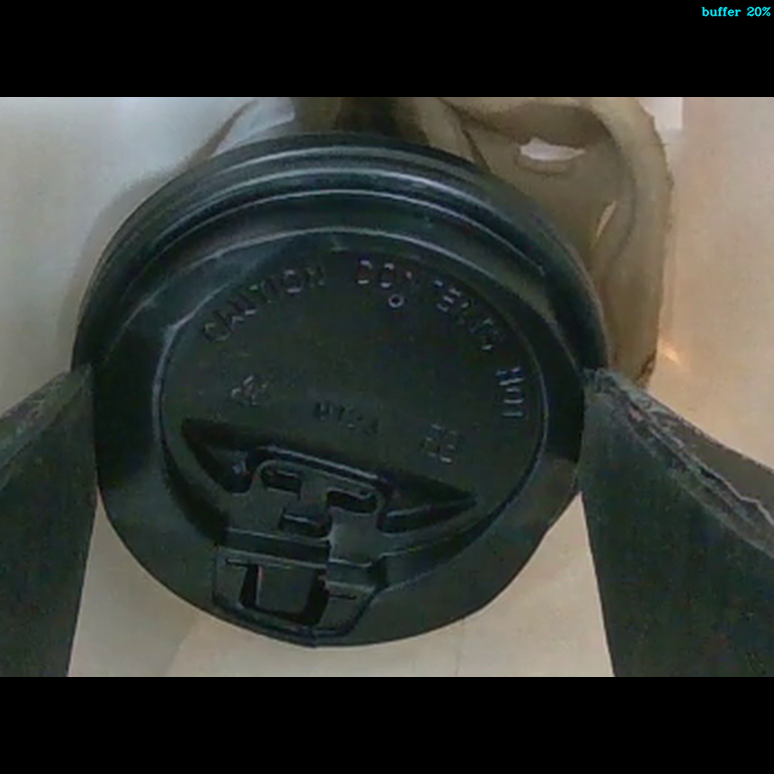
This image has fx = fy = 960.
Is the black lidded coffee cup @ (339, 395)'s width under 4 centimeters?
nope
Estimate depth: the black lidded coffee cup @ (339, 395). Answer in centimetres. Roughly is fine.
about 14 centimeters
